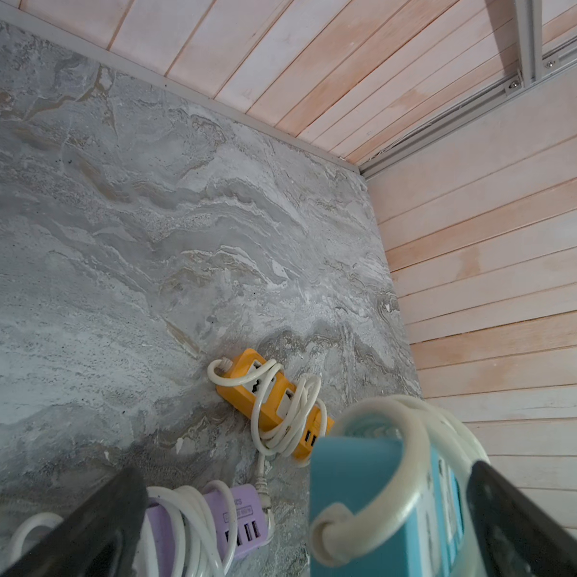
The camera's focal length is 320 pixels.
the purple power strip @ (244, 514) left-right relation to gripper	left
the orange power strip @ (253, 379) lateral position vs fingertips (cm)	5.7 to the left
approach-axis distance from fingertips to the purple power strip @ (244, 514) (cm)	11.3
fingertip approach distance the orange power strip @ (253, 379) (cm)	20.6
